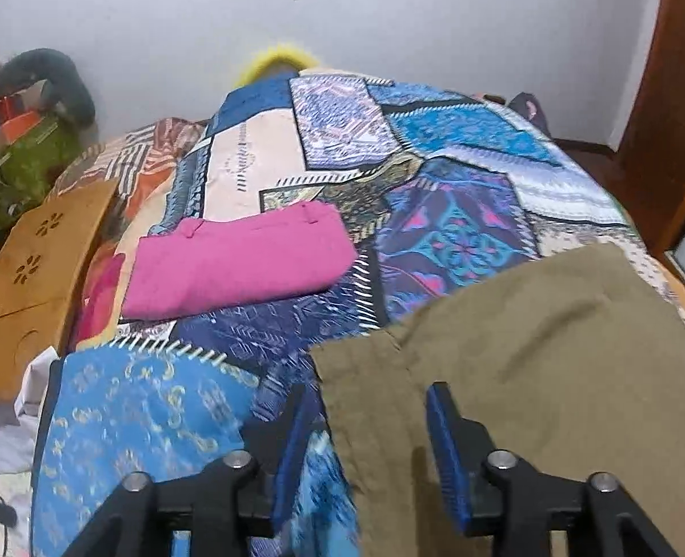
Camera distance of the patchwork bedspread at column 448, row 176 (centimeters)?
40 cm
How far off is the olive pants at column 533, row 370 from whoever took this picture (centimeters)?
19 cm
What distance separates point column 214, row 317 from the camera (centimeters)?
29 cm
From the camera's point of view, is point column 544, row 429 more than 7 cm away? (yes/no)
Yes
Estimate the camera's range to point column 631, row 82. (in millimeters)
1415 mm
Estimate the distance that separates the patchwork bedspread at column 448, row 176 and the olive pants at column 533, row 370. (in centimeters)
28 cm
